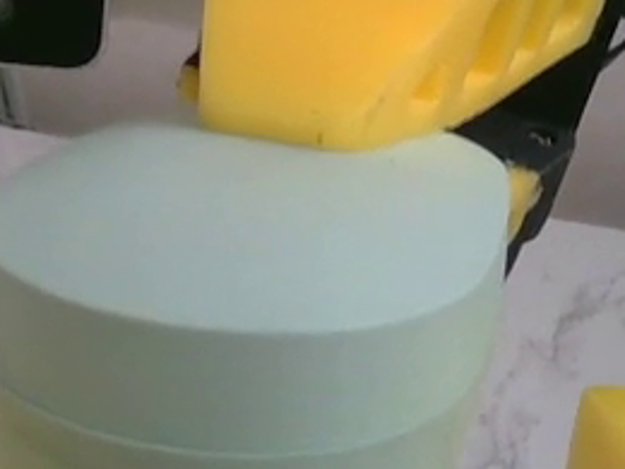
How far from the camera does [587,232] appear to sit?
71.7cm

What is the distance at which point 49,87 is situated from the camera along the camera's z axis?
0.869m

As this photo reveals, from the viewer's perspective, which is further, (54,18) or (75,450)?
(54,18)

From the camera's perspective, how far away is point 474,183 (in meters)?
0.086

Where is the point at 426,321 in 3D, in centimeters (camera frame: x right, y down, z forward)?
(0.8, 0.6, 6.4)

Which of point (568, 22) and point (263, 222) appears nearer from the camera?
point (263, 222)

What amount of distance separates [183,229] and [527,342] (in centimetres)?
58.3

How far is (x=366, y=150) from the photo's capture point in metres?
0.089

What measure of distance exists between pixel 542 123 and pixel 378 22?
6.9 centimetres

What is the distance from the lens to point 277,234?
2.69 inches

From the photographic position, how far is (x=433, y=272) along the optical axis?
0.225 ft

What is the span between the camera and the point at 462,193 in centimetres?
8.3

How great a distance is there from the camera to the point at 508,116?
14.8 centimetres

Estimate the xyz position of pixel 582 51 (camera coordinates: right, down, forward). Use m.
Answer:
(0.042, -0.028, 0.142)

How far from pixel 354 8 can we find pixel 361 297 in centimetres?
3.5

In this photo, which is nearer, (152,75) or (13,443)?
(13,443)

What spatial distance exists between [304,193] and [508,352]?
56.3 cm
